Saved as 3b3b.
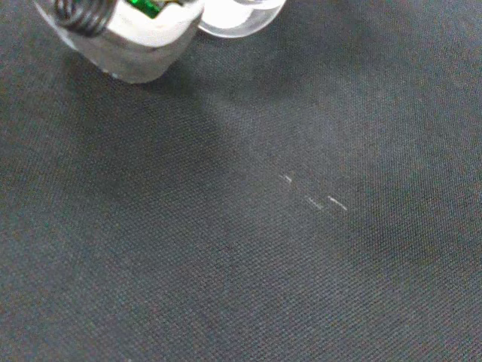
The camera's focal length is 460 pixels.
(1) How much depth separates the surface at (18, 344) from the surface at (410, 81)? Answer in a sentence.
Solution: Behind the surface at (18, 344), at a greater camera distance, sits the surface at (410, 81), by 6 cm.
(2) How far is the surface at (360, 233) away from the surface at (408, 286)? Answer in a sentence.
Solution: Between the surface at (360, 233) and the surface at (408, 286), the distance is 2 cm.
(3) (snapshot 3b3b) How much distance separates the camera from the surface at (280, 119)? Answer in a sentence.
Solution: Looking through the camera, the surface at (280, 119) is about 13 cm away.
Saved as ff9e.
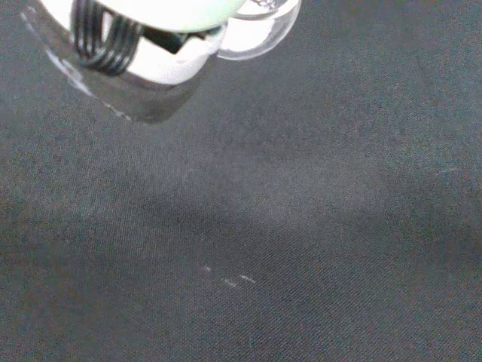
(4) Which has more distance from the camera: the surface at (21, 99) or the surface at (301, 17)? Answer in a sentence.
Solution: Between the surface at (21, 99) and the surface at (301, 17), the one that lies farther from the camera is the surface at (301, 17).
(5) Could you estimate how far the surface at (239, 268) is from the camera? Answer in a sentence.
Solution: The camera is separated from the surface at (239, 268) by 16 cm.
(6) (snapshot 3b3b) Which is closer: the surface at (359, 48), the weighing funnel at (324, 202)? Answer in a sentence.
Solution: For the surface at (359, 48) versus the weighing funnel at (324, 202), closer to the camera is the weighing funnel at (324, 202).
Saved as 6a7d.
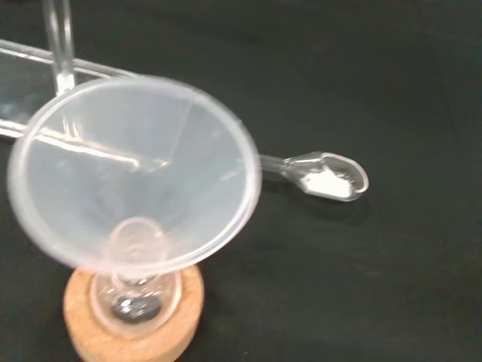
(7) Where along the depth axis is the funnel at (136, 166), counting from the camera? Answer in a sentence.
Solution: From the lens, the funnel at (136, 166) is about 22 cm away.
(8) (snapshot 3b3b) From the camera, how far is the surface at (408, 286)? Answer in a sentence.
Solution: The surface at (408, 286) appears at a camera distance of 12 cm.
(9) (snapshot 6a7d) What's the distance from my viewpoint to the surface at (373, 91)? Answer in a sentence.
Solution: Measured from the camera, the surface at (373, 91) is 49 cm away.
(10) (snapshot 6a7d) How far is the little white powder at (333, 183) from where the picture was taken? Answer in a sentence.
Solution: The camera's distance to the little white powder at (333, 183) comes out to 38 cm.
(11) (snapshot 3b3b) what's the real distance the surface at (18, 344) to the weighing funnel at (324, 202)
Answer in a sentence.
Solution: The actual distance between the surface at (18, 344) and the weighing funnel at (324, 202) is close to 8 cm.
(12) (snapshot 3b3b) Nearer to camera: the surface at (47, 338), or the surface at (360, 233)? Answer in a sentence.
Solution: Measured from the camera, the closer of the surface at (47, 338) and the surface at (360, 233) is the surface at (47, 338).
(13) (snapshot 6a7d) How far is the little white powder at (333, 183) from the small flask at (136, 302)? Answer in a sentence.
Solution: Measured point to point, the little white powder at (333, 183) and the small flask at (136, 302) are 20 cm apart.
